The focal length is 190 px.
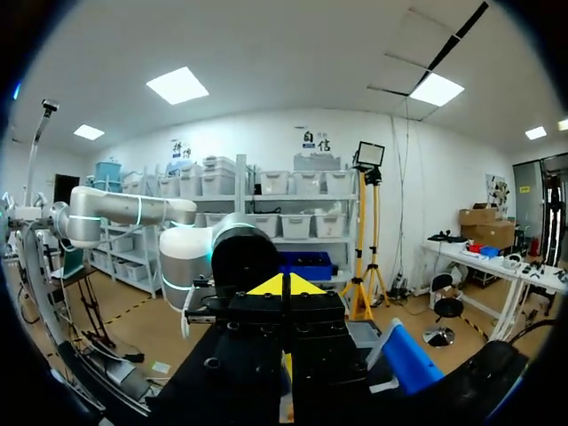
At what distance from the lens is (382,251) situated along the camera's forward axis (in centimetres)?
223.1

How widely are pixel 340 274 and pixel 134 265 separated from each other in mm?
2977

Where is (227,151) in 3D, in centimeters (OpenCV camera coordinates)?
(-82.4, -76.6, 239.9)

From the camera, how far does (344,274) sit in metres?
1.83

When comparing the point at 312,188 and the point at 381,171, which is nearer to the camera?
the point at 312,188

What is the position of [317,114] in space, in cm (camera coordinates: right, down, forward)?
(40.5, -128.4, 233.9)

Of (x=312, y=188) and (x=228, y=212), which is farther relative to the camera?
(x=228, y=212)

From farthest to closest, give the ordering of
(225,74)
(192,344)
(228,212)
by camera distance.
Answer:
(228,212), (225,74), (192,344)

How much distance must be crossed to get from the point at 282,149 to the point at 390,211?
1644mm

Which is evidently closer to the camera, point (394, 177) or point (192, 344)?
point (192, 344)

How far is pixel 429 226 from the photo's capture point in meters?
2.21

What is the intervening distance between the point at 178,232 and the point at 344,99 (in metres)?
2.45

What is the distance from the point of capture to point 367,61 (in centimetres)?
127.8

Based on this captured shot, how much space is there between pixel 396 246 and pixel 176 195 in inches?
113.77

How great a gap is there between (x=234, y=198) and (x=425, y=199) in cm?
259.4

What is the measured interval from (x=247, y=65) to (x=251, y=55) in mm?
154

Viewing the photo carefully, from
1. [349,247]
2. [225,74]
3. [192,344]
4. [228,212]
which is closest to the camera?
[192,344]

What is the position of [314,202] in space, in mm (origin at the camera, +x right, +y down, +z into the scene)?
(318, -54, 2219)

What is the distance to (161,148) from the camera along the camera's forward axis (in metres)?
2.48

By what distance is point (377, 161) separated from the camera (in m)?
1.57

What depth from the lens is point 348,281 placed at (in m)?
1.75

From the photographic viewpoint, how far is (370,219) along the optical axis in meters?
2.21

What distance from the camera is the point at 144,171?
187.5 cm
